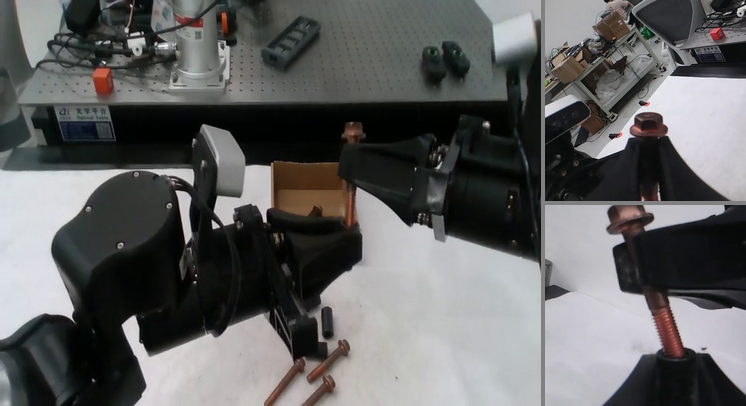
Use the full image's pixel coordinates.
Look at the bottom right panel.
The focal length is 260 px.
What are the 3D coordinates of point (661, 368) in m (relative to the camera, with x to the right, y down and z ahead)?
(0.006, 0.024, 0.102)

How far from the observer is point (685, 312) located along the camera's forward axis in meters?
0.668

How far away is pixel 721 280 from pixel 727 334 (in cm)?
56.7

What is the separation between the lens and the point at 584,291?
0.778 m

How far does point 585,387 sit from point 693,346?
0.972 feet

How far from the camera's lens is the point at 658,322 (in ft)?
0.340

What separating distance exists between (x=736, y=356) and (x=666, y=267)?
60.8cm

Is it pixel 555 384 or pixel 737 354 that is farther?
pixel 737 354

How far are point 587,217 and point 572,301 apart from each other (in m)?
0.224

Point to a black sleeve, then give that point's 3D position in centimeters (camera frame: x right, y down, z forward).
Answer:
[674,396], at (1.1, 3.5, 10.1)

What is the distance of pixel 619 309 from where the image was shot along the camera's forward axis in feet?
2.465

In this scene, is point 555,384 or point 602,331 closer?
point 555,384

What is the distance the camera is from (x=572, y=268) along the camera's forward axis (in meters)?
0.770

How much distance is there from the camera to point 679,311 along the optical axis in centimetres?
67.3

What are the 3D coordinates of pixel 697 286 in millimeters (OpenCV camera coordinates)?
(21, -8, 105)

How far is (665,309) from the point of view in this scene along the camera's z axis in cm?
10.2

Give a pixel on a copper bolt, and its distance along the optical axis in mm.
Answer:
[667, 327], 102 mm

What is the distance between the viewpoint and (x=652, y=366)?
0.333 ft

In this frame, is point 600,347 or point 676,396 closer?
point 676,396
